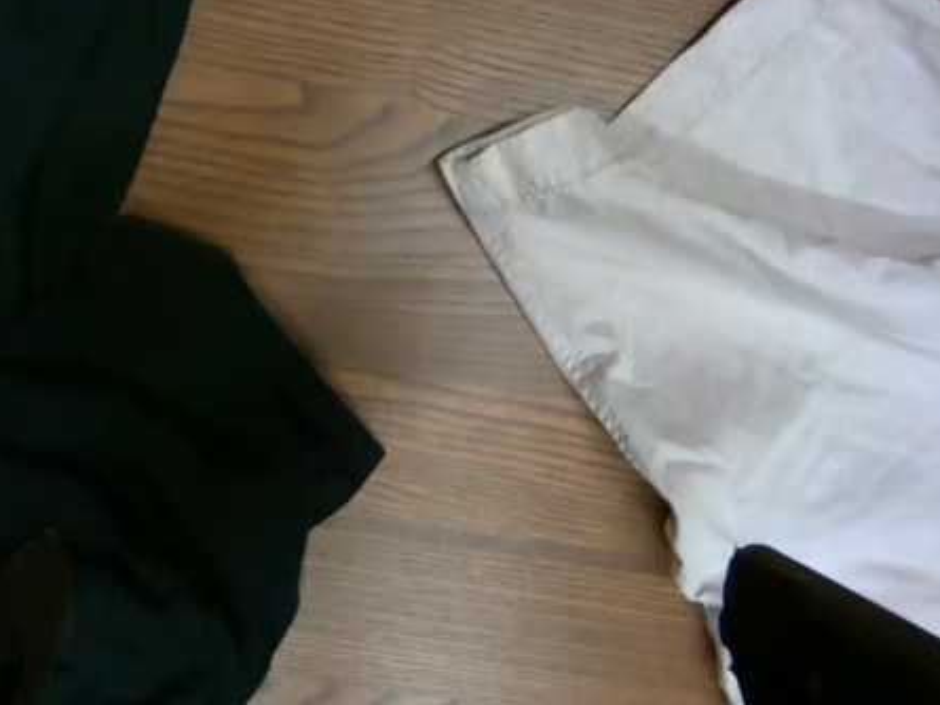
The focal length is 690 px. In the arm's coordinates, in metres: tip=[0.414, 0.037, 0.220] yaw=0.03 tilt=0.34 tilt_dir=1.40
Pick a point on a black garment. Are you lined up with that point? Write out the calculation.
Black garment: pixel (15, 370)
Where the gripper would land: (366, 340)
Error right in the picture ~ -0.149 m
Error up in the picture ~ -0.010 m
Picture right, in the arm's axes = (cos(yaw), sin(yaw)) = (cos(0.03), sin(0.03)) = (1.000, 0.030)
Picture up, in the arm's axes = (-sin(yaw), cos(yaw)) = (-0.030, 1.000)
Move = error right * picture right + error up * picture up = -0.149 * (1.000, 0.030) + (-0.010) * (-0.030, 1.000) = (-0.149, -0.014) m
Goal = tip + move = (0.414, 0.037) + (-0.149, -0.014) = (0.265, 0.023) m
Length of the move = sqrt((-0.149)**2 + (-0.014)**2) = 0.150 m
Lined up (within 0.02 m)? 0.150 >= 0.02, so no
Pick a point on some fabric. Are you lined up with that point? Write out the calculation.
Fabric: pixel (782, 243)
Where the gripper would land: (366, 340)
Error right in the picture ~ 0.199 m
Error up in the picture ~ 0.047 m
Picture right, in the arm's axes = (cos(yaw), sin(yaw)) = (cos(0.03), sin(0.03)) = (1.000, 0.030)
Picture up, in the arm's axes = (-sin(yaw), cos(yaw)) = (-0.030, 1.000)
Move = error right * picture right + error up * picture up = 0.199 * (1.000, 0.030) + 0.047 * (-0.030, 1.000) = (0.198, 0.053) m
Goal = tip + move = (0.414, 0.037) + (0.198, 0.053) = (0.612, 0.090) m
Length of the move = sqrt(0.198**2 + 0.053**2) = 0.205 m
Lined up (within 0.02 m)? 0.205 >= 0.02, so no
